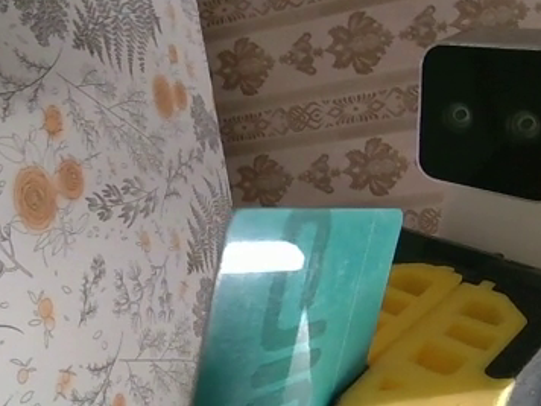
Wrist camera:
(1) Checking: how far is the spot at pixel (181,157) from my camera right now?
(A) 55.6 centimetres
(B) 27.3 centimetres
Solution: A
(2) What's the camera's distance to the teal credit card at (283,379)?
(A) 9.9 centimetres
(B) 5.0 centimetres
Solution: A
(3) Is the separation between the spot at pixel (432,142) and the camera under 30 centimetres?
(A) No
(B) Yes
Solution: B
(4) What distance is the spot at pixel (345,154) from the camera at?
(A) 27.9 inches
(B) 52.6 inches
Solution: A
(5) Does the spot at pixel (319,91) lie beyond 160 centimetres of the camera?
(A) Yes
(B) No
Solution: B
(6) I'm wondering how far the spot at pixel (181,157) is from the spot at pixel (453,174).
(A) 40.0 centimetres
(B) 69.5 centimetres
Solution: A
